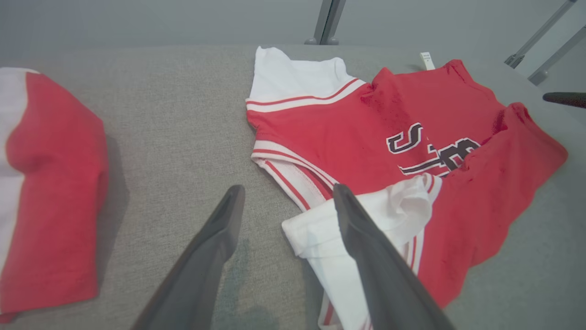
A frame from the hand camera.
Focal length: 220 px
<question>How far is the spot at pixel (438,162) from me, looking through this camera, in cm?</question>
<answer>The depth is 22.2 cm.</answer>
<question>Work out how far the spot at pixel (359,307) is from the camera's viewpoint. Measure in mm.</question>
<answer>139 mm from the camera.</answer>
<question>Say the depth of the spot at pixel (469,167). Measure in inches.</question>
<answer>It's 8.8 in away.</answer>
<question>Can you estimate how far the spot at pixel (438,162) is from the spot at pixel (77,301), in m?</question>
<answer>Approximately 0.304 m.</answer>
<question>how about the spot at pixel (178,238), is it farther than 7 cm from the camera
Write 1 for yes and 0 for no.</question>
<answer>1</answer>
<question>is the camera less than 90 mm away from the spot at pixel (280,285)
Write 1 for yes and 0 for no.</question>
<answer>0</answer>
